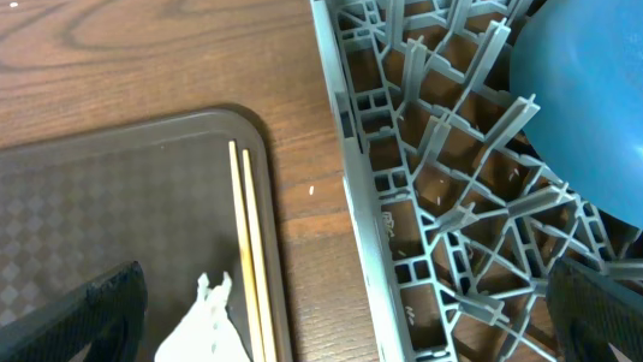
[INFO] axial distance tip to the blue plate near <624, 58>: 5.9 inches
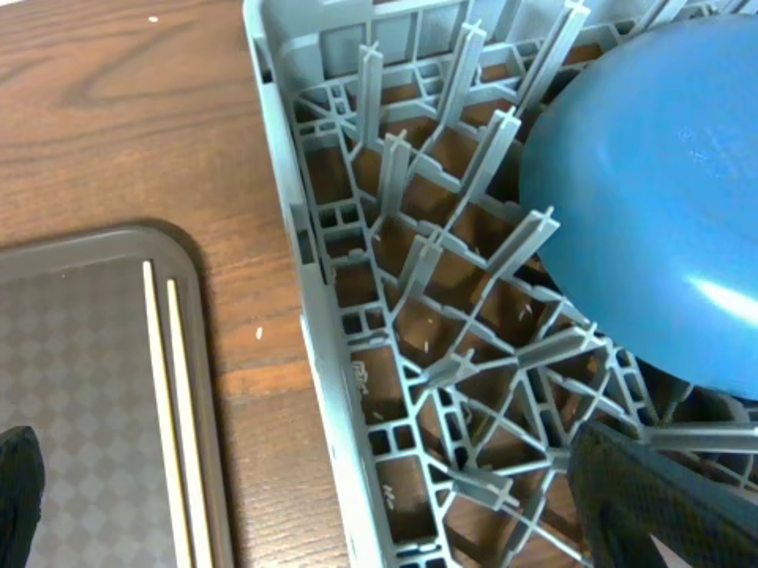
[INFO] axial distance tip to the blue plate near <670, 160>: 5.9 inches
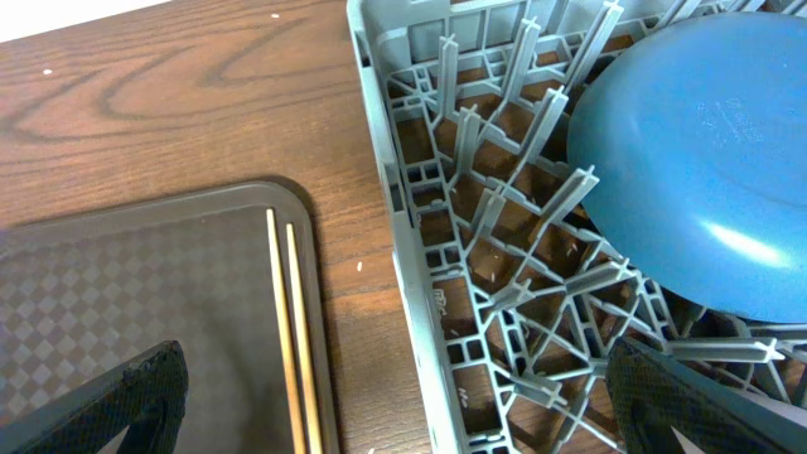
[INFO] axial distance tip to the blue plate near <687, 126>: 5.9 inches
